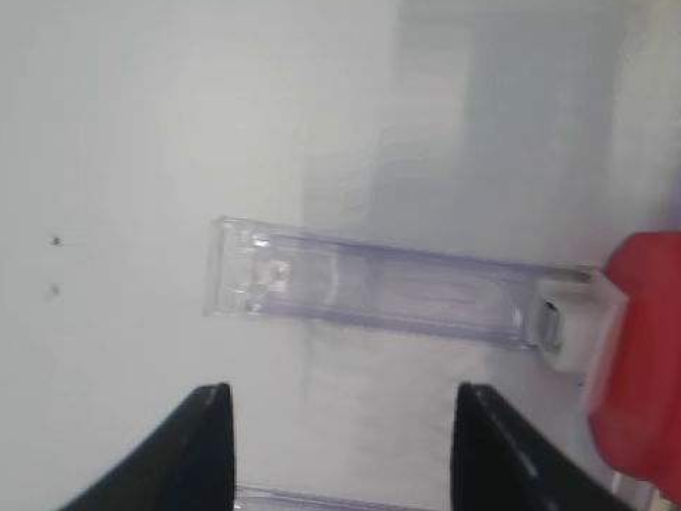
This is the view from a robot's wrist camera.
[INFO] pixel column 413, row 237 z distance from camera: 0.271 m
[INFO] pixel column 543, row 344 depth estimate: 0.255 m
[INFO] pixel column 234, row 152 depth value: 0.266 m
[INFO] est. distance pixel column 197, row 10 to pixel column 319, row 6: 0.044 m
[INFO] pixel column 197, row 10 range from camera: 0.254 m
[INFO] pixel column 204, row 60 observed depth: 0.258 m
